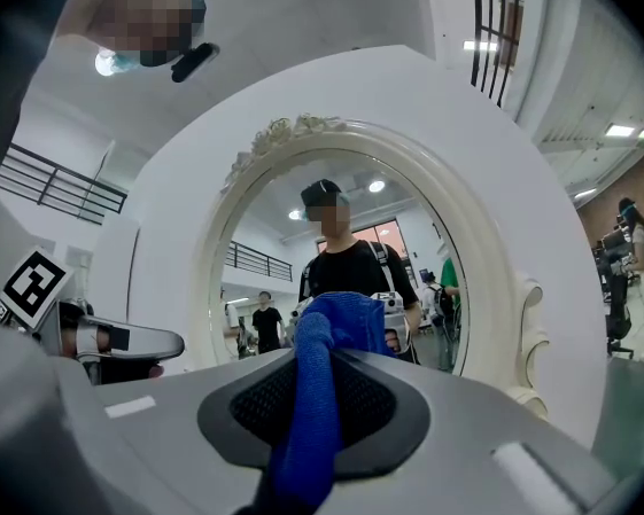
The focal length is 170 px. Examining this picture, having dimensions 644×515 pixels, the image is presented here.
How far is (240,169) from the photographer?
343 mm

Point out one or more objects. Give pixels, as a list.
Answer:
- mirror (271, 250)
- cloth (315, 422)

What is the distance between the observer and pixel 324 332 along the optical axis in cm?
10.0

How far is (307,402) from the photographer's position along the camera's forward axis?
2.90 inches

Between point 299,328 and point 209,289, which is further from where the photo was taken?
point 209,289

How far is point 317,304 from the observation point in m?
0.114

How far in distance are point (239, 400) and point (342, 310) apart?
0.262 ft

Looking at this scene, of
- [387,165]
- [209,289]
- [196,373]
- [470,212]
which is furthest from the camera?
[209,289]

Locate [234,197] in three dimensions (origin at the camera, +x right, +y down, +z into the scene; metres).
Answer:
(-0.197, -0.137, 0.358)

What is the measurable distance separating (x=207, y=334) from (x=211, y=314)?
45 millimetres

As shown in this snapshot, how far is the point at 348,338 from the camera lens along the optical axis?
105mm

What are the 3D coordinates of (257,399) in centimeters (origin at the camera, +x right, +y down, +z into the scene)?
(-2.7, 6.0, 5.8)

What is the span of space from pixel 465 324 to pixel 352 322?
0.170 meters

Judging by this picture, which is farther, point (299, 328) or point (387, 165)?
point (387, 165)

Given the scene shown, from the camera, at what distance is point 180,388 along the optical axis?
0.045 meters

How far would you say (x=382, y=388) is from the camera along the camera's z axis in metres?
0.059

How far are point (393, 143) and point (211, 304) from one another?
46.2 cm

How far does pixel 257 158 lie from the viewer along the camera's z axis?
0.336 meters
